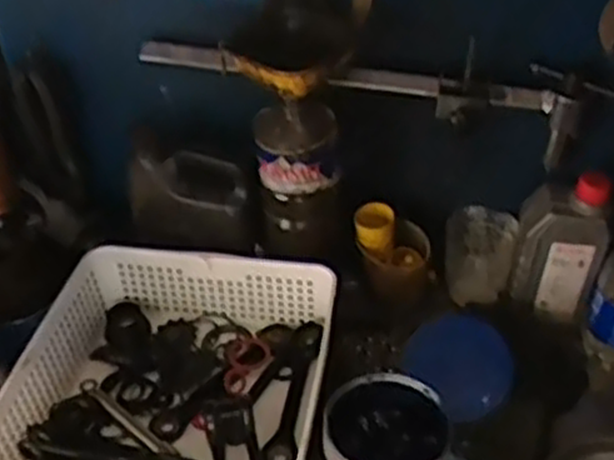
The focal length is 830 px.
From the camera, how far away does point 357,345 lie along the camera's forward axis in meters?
0.808

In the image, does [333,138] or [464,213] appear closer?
[333,138]

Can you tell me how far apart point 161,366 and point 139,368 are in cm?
2.0

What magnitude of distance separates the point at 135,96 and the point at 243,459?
355 mm

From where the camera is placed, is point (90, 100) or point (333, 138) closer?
point (333, 138)

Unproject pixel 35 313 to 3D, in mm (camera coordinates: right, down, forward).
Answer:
(-240, 74, 745)

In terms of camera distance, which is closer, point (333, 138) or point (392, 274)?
point (333, 138)

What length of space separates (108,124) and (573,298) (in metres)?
0.491

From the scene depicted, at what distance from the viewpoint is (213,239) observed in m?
0.807

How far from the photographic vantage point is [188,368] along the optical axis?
2.547 ft

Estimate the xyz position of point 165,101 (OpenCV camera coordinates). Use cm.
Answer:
(-13.4, -12.2, 79.4)

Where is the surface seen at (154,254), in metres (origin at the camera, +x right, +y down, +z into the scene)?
(-0.145, 0.023, 0.797)

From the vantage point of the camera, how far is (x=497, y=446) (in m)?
0.729

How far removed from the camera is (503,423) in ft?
2.492

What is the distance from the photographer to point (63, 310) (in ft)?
2.497

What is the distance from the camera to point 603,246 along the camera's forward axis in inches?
29.71

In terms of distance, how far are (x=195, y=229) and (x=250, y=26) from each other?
20.3 centimetres

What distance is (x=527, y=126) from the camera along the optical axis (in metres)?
0.744

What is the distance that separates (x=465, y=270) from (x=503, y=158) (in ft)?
0.387

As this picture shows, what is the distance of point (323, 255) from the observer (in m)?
0.804

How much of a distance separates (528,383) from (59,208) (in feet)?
1.661
